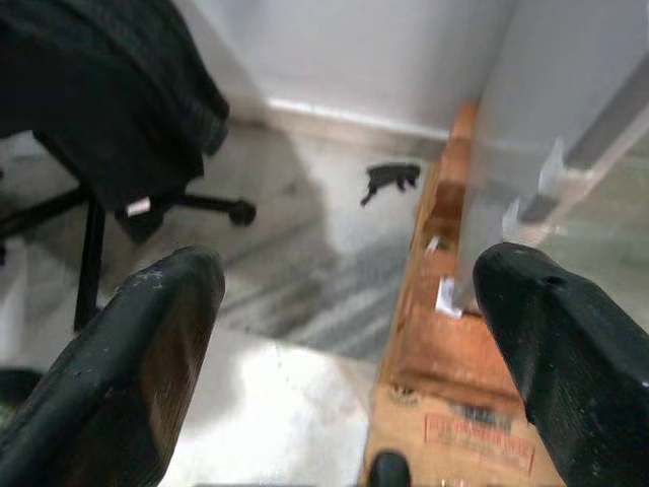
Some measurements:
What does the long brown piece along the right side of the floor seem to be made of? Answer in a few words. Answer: It looks like wood.
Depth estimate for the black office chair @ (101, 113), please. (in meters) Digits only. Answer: 0.407
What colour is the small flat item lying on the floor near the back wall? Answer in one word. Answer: Black
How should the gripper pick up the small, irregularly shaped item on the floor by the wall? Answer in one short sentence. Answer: Lower the open fingers around its middle, close them gently, and avoid bumping the nearby wooden edge.
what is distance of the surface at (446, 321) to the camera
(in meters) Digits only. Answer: 0.580
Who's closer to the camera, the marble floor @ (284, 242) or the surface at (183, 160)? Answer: surface at (183, 160)
